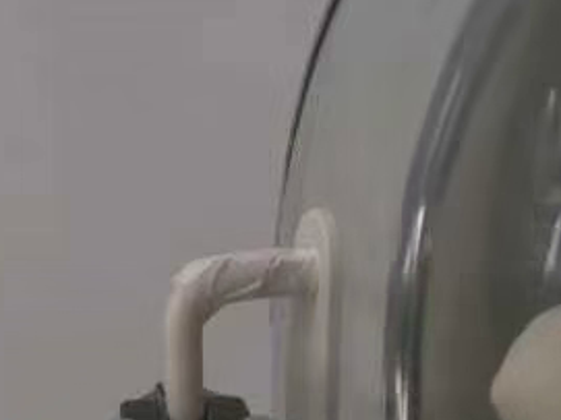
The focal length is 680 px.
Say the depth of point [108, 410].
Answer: Approx. 46.4 centimetres.
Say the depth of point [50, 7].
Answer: Approx. 49.7 centimetres.
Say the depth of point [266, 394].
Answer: Approx. 48.6 centimetres.
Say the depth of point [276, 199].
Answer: Approx. 50.8 centimetres.
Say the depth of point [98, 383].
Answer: Approx. 46.5 centimetres.
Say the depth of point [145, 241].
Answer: Approx. 48.5 centimetres.
